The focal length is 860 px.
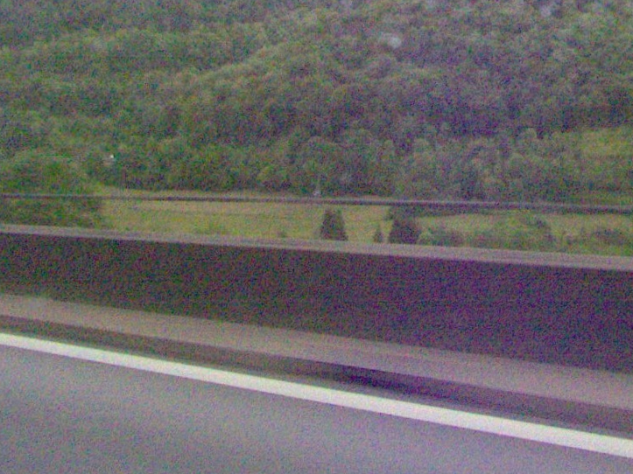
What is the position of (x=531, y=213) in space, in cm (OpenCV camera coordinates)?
(163, -16, 638)

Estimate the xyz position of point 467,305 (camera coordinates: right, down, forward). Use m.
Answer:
(1.14, 0.50, 6.45)

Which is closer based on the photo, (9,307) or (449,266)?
(449,266)

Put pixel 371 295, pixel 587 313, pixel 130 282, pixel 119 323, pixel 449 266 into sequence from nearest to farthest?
1. pixel 587 313
2. pixel 449 266
3. pixel 371 295
4. pixel 119 323
5. pixel 130 282

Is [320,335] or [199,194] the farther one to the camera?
[199,194]

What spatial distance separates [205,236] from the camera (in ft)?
28.7

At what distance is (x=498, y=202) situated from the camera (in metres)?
6.45

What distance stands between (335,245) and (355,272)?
515 mm

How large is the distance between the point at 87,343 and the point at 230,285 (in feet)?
4.46

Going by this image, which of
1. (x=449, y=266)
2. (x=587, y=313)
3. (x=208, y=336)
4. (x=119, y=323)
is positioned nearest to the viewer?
(x=587, y=313)

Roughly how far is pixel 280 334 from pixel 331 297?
53 centimetres

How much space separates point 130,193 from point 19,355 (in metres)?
2.08

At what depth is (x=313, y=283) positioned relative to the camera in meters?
7.49

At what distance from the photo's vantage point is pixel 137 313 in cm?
889

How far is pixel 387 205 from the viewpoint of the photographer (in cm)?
716

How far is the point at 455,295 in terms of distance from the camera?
6.53 meters

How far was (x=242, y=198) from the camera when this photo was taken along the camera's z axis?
325 inches

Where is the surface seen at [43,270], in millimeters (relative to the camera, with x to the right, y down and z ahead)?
(-2933, 335, 10165)

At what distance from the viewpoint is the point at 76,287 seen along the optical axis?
977 centimetres

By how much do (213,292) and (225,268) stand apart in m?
0.30

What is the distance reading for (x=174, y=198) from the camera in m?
8.89

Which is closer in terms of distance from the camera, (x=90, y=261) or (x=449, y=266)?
(x=449, y=266)

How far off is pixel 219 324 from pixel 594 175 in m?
8.46
